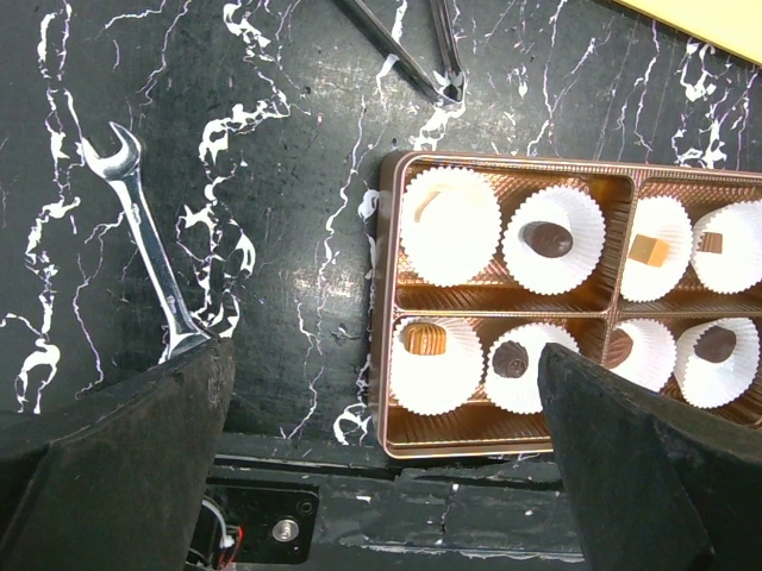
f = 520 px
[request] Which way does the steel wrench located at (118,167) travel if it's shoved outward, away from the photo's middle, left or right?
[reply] left
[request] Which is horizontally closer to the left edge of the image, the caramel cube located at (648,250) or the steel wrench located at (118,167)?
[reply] the steel wrench
